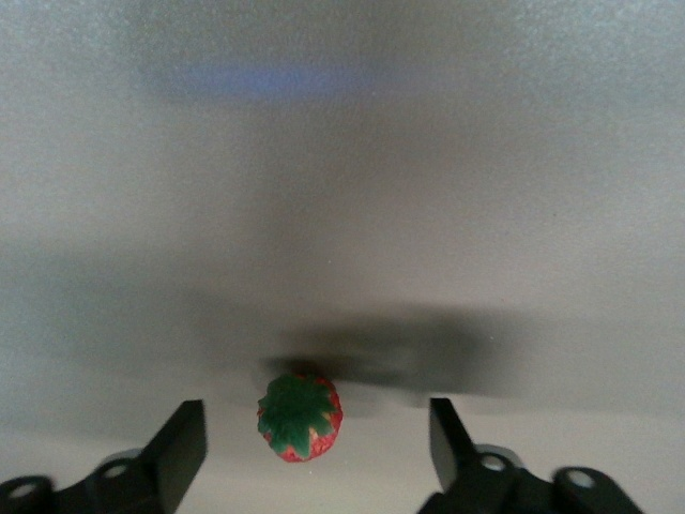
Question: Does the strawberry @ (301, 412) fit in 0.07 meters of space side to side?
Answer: yes

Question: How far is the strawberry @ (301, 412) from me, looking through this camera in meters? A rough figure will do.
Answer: 0.15 meters.

